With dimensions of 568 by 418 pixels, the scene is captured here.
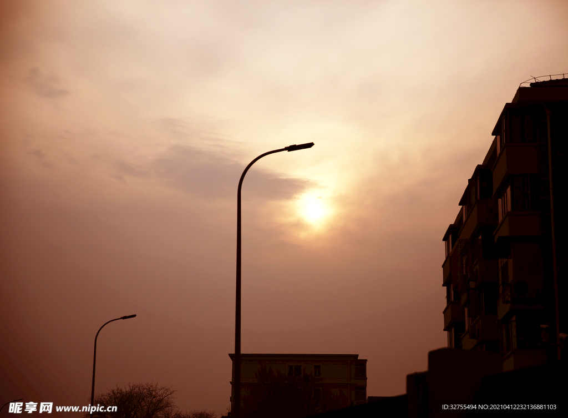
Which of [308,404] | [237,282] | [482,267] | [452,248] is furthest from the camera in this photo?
[308,404]

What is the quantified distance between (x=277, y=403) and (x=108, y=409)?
137 ft

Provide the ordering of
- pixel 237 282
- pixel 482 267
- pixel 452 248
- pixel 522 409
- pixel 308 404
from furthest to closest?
pixel 308 404
pixel 452 248
pixel 482 267
pixel 237 282
pixel 522 409

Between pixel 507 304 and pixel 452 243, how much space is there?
20052 millimetres

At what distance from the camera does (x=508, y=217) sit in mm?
29781

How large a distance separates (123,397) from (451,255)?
1978 inches

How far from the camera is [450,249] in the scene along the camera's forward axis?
168 ft

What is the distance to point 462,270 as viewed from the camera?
42.6 m

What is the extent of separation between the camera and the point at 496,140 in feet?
111

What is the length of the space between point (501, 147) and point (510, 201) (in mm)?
3166

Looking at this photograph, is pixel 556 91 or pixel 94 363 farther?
pixel 94 363

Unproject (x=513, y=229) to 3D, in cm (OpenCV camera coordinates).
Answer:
(1134, 101, 2961)

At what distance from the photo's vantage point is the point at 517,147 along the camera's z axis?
3025 cm

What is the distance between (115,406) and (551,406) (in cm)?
7817

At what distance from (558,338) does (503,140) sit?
1031 centimetres

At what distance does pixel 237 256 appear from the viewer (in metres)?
17.8

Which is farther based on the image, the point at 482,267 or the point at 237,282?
the point at 482,267

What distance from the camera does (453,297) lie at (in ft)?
163

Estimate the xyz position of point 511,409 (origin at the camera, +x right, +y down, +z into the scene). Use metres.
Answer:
(2.01, 1.77, 5.30)

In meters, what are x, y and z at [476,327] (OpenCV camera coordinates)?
(11.77, 7.27, 36.75)

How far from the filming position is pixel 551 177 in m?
29.0

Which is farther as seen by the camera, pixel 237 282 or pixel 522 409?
pixel 237 282

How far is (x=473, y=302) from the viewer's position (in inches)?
1511
